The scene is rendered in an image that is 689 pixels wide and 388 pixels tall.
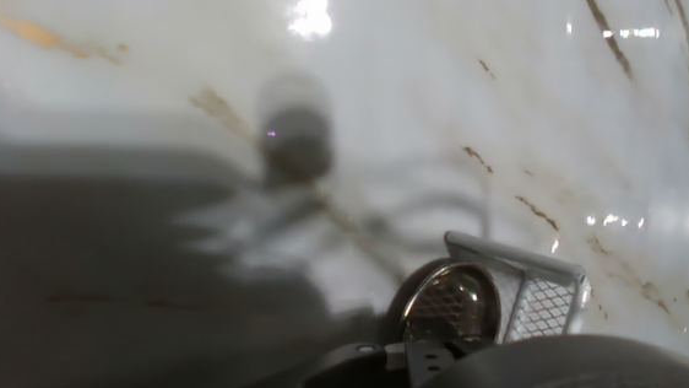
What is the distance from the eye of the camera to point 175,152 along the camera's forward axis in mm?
150

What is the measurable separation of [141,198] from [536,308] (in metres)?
0.186

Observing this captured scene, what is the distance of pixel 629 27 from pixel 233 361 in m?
0.250

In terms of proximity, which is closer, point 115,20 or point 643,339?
point 115,20

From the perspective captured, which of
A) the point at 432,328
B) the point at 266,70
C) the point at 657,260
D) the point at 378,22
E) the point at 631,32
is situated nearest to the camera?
the point at 266,70

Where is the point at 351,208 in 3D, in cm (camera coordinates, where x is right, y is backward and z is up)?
(0.2, -19.1, -0.5)

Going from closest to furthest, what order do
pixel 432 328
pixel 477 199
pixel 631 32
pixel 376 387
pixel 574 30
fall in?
pixel 376 387
pixel 432 328
pixel 477 199
pixel 574 30
pixel 631 32

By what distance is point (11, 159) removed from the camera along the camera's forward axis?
4.99 inches

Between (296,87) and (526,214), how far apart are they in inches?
5.33

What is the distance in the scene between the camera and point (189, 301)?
0.522 ft

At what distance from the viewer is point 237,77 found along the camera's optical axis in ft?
0.519

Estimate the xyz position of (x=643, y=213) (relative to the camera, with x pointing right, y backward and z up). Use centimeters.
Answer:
(17.1, -32.3, -1.1)

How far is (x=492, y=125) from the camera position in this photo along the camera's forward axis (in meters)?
0.230

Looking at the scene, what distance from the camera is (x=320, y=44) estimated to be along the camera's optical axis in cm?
17.4

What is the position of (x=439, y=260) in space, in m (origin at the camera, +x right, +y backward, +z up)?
(0.037, -0.218, -0.026)

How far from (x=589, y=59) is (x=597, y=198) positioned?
2.82 inches

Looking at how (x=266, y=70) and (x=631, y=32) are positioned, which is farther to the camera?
(x=631, y=32)

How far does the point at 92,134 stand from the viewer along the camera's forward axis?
0.449 ft

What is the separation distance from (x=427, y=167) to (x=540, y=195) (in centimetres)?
7.7

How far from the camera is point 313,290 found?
0.186 meters

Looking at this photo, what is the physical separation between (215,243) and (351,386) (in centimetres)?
6.0

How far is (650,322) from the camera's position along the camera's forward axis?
351 mm

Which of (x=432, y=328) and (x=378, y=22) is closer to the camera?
(x=378, y=22)
